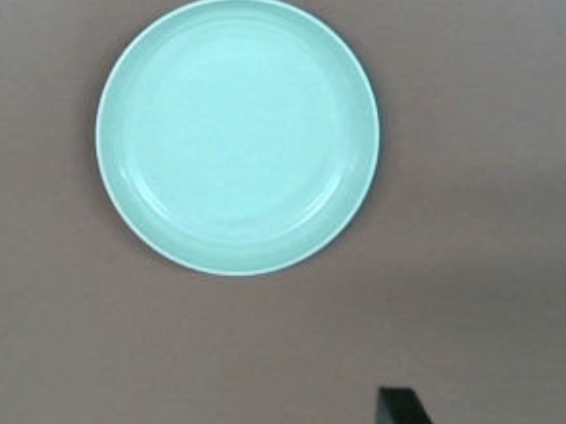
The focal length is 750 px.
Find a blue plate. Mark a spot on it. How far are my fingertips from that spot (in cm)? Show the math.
Where the fingertips would meet: at (163, 403), depth ≈ 16.4 cm
Blue plate: at (239, 114), depth ≈ 54.2 cm
Ahead = object depth − fingertip depth = 54.2 − 16.4 = 37.8 cm
Right of the fingertips ≈ 3.0 cm
Down from the fingertips ≈ -7.2 cm
Straight-line distance = √(ahead² + right² + down²) = √(37.8² + 3.0² + (-7.2)²) = 38.6 cm
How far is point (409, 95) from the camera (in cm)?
54.0
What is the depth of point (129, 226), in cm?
53.4
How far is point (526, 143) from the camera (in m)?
0.544
